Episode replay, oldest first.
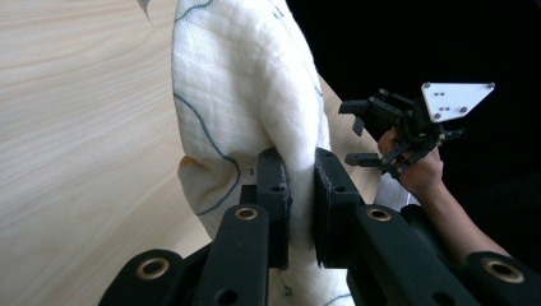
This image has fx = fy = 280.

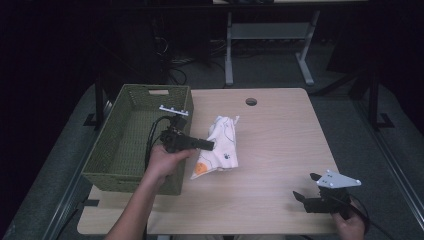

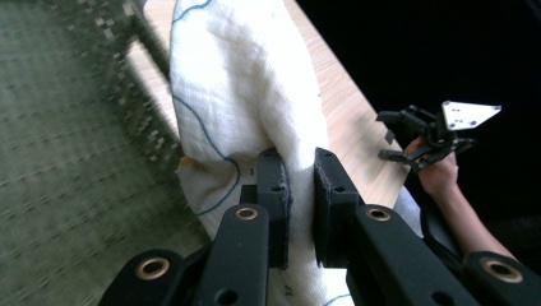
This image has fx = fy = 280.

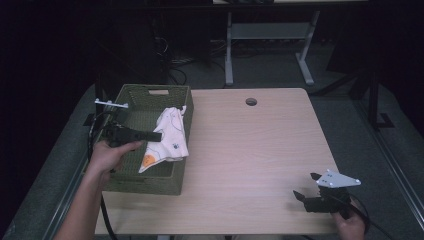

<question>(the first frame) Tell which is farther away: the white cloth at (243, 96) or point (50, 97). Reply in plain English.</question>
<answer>point (50, 97)</answer>
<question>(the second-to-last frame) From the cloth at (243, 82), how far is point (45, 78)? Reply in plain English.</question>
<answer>Roughly 0.236 m.</answer>
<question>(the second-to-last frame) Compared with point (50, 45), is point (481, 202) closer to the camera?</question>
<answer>No.</answer>
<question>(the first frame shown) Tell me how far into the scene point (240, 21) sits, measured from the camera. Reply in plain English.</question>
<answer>Depth: 0.095 m.</answer>
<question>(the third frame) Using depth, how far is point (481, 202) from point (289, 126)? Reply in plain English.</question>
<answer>Just about 1.360 m.</answer>
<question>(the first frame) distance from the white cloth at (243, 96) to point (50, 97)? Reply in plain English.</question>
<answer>About 0.206 m, straight-line.</answer>
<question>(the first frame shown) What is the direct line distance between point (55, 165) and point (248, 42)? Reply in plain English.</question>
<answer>Close to 0.190 m.</answer>
